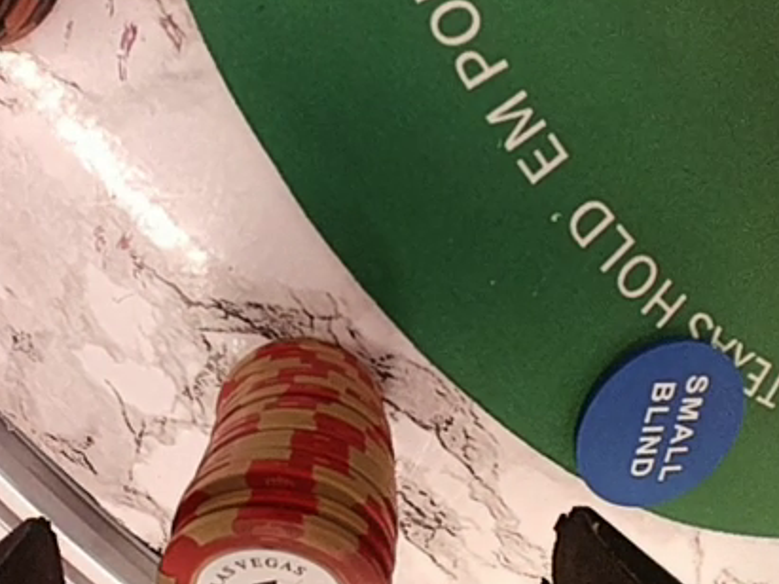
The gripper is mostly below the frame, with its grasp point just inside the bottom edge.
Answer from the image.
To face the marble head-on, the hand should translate 56 mm to the left and 29 mm up.
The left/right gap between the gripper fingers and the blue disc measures 89 mm to the right.
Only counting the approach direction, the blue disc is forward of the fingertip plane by 44 mm.
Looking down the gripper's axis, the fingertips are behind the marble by 75 mm.
